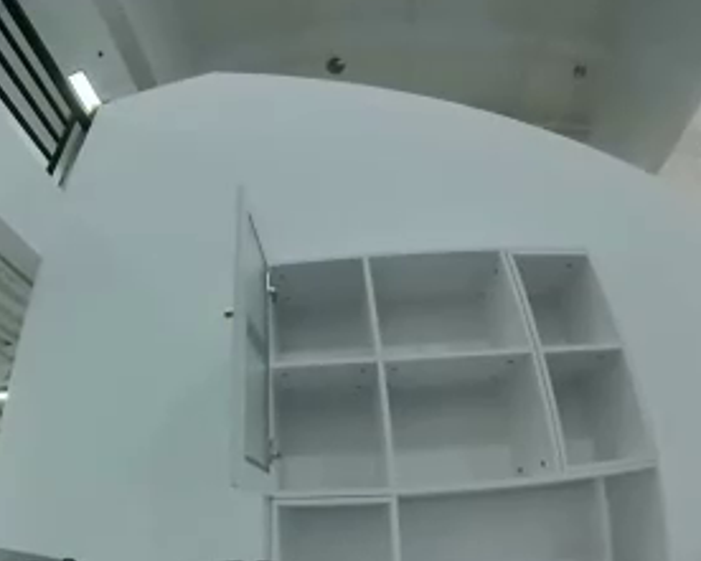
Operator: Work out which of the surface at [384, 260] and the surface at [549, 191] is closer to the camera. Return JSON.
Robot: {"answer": "surface at [384, 260]"}
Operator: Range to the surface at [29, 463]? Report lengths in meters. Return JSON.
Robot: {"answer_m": 0.9}
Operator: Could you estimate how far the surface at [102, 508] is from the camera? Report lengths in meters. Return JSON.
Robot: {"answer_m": 0.9}
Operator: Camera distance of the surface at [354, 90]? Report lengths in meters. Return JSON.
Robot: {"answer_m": 2.2}
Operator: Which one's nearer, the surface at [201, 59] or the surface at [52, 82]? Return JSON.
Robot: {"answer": "surface at [52, 82]"}
